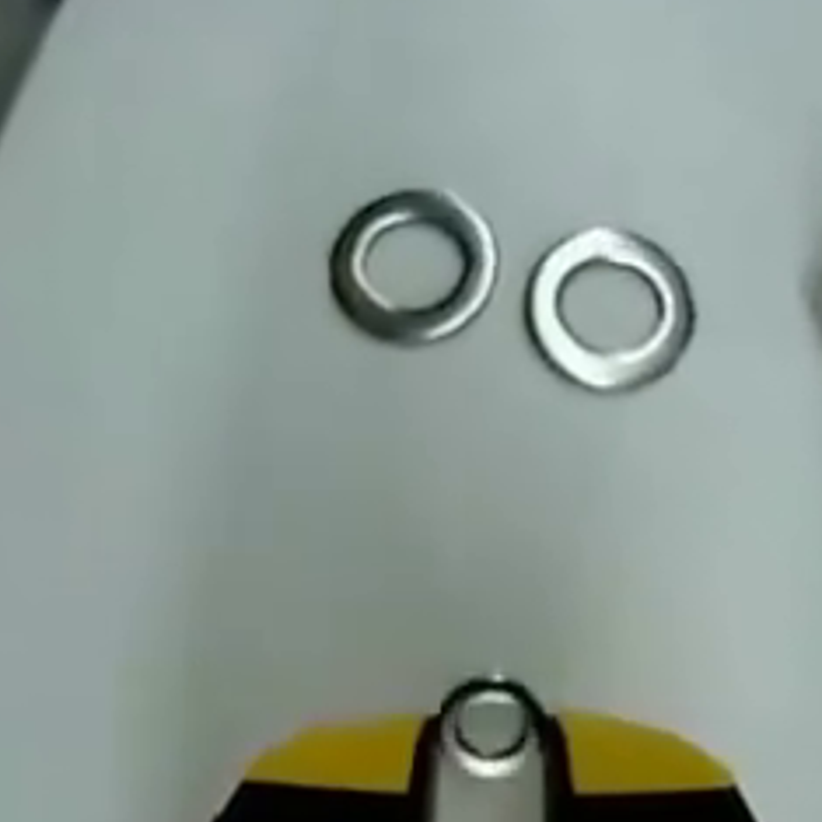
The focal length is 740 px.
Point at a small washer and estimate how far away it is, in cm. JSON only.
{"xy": [599, 369], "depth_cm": 14.5}
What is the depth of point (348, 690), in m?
0.13
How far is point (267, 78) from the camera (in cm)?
17.0
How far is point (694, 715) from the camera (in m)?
0.12
